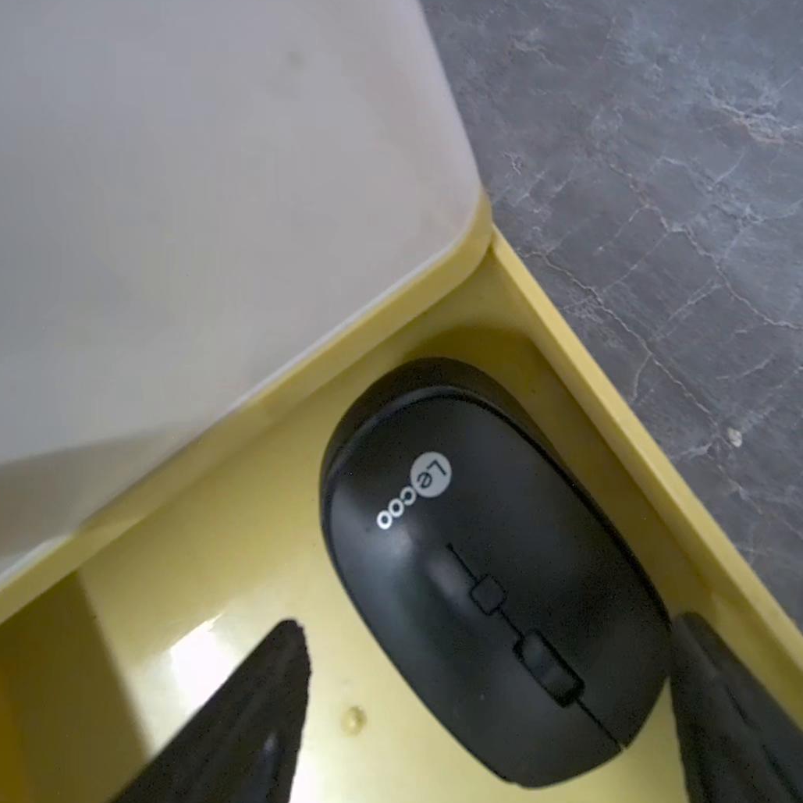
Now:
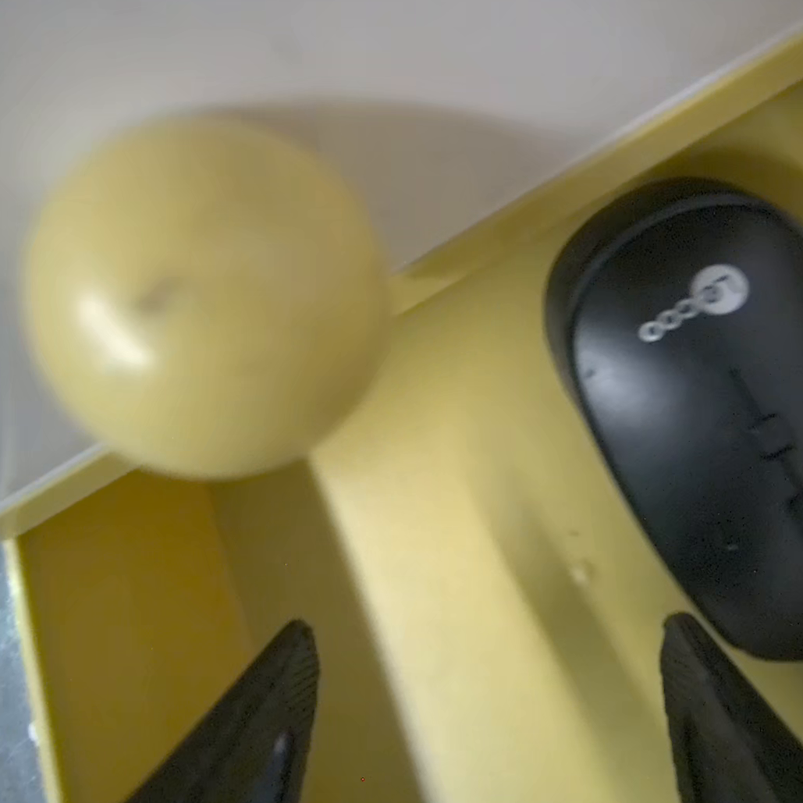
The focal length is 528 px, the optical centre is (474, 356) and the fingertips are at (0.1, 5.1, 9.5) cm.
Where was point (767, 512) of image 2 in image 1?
[499, 657]
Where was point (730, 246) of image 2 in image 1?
[438, 434]
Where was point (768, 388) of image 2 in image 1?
[477, 556]
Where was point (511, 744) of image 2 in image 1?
out of view
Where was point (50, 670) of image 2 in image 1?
out of view
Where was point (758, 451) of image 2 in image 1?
[480, 609]
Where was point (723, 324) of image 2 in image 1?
[437, 504]
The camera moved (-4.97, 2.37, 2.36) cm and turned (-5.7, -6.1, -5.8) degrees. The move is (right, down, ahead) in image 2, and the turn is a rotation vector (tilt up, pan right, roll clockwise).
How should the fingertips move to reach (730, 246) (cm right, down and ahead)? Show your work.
Match in image 1: (438, 434)
Lens distortion: small
With the camera's turn undone = (438, 434) rotated by (5.7, 6.1, 5.8) degrees = (489, 380)
Disparity in x = 489 − 730 = -241 px
Pixels from centre = 489 − 474 = 15 px
Depth = (focal length × move right − pixels from centre × move ahead) / disparity = (528 × (-4.97) − 15 × 2.36) / (-241) = (-2624.16 − 35.4) / (-241) = -2659.56 / (-241) = 11.0 cm
Right of the camera ≈ 5.3 cm
Down from the camera ≈ -2.1 cm
From the fingertips = (right, down, depth) − fingertips = (5.3, -2.1, 11.0) − (0.1, 5.1, 9.5) = (5.2, -7.2, 1.5) cm
Between the fingers? no
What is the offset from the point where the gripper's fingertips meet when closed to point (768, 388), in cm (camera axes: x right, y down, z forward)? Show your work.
Match in image 1: (477, 556)
Lens distortion: small
With the camera's turn undone = (477, 556) rotated by (5.7, 6.1, 5.8) degrees = (515, 501)
Disparity in x = 515 − 768 = -253 px
Pixels from centre = 515 − 474 = 41 px
Depth = (focal length × move right − pixels from centre × move ahead) / disparity = (528 × (-4.97) − 41 × 2.36) / (-253) = (-2624.16 − 96.76) / (-253) = -2720.92 / (-253) = 10.8 cm
Right of the camera = (x − centre x) × depth / focal length = (768 − 474) × 10.8 / 528 = 6.0 cm
Down from the camera = (y − centre y) × depth / focal length = (388 − 356) × 10.8 / 528 = 0.7 cm
From the fingertips = (right, down, depth) − fingertips = (6.0, 0.7, 10.8) − (0.1, 5.1, 9.5) = (5.9, -4.4, 1.3) cm
Between the fingers? no
